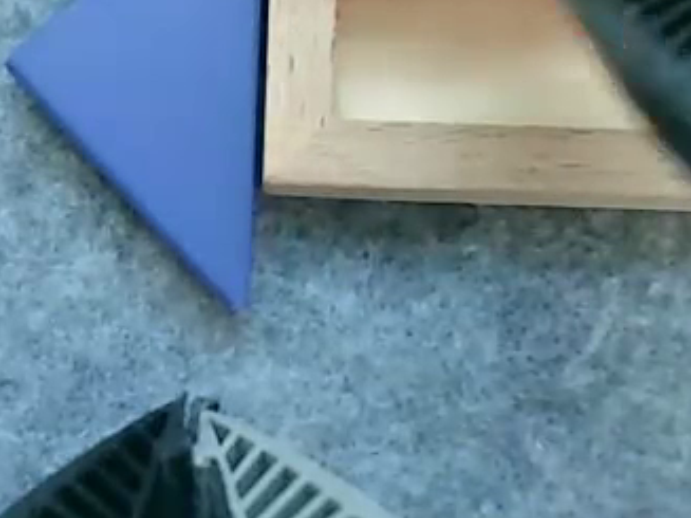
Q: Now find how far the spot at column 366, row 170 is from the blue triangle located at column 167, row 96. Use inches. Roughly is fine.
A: About 1 inch apart.
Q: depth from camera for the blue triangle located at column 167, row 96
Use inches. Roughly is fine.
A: Around 5 inches.
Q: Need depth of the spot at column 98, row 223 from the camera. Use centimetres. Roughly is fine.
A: About 13 centimetres from the camera.
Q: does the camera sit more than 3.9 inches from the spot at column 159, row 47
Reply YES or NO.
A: YES.
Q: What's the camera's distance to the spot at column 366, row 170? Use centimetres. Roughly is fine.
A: 13 centimetres, roughly.
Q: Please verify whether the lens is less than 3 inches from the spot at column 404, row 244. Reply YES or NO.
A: NO.
